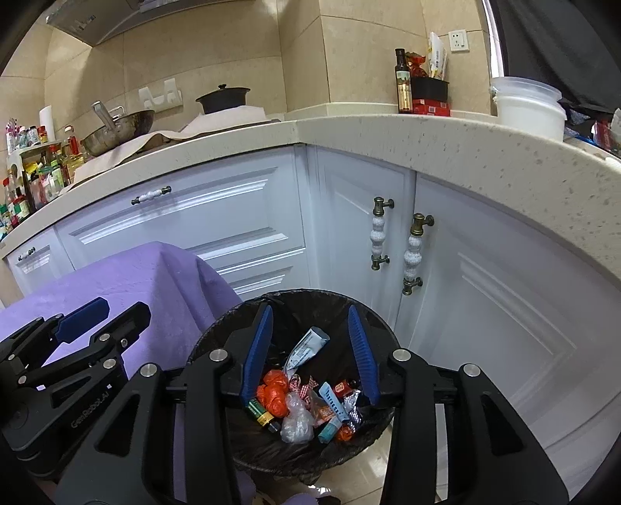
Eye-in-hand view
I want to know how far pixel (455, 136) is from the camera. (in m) 0.159 meters
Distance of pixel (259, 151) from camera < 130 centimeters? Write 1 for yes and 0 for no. 1
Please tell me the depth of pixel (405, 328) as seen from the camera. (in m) 0.371 meters
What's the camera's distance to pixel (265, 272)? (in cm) 74.4 centimeters
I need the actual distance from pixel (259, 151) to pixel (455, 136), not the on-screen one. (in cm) 49.6 centimeters
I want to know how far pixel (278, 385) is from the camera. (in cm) 34.6 centimeters
